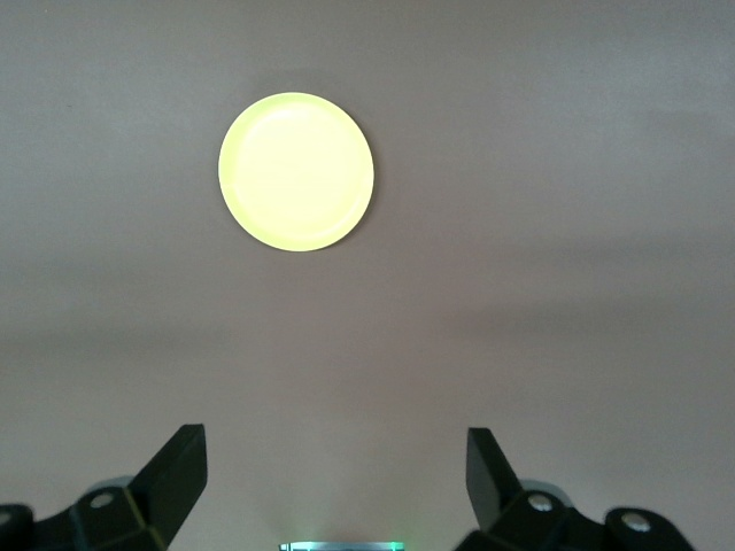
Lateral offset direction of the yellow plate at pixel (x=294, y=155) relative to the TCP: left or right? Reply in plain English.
I'd say left.
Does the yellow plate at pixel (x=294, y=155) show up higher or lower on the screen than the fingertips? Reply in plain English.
The yellow plate at pixel (x=294, y=155) is higher in the photo.
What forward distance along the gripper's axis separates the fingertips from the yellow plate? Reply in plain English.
39.3 cm more.
